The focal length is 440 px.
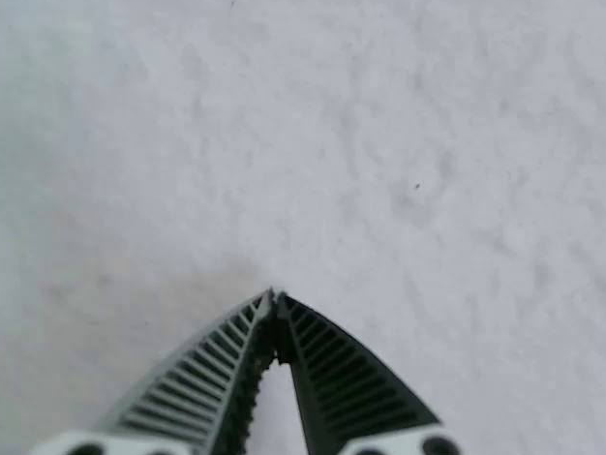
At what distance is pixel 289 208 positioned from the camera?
170 millimetres

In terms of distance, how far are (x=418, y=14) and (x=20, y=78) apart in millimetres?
161

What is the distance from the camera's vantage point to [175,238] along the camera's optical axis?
0.169 m

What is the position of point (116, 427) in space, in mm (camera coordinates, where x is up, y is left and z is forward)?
(-37, 35, 82)

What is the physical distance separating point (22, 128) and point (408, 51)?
156mm

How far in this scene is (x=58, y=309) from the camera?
169 millimetres

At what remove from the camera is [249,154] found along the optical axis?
0.171 meters

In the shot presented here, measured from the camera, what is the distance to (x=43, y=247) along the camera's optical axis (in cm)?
17.1

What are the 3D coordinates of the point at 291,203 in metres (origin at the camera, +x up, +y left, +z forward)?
(0.009, 0.004, 0.170)

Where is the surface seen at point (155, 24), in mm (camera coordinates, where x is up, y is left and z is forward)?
(81, 59, 176)

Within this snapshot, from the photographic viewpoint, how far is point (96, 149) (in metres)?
0.173

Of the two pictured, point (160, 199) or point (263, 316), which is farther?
point (160, 199)

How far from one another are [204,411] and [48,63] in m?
0.160

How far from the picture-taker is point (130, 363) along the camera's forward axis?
16.4 centimetres

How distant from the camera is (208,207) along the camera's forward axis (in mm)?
170

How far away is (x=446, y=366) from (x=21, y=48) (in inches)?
8.23

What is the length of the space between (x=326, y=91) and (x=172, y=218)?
0.078 meters

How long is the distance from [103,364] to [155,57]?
0.121m

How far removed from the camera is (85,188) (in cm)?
17.2
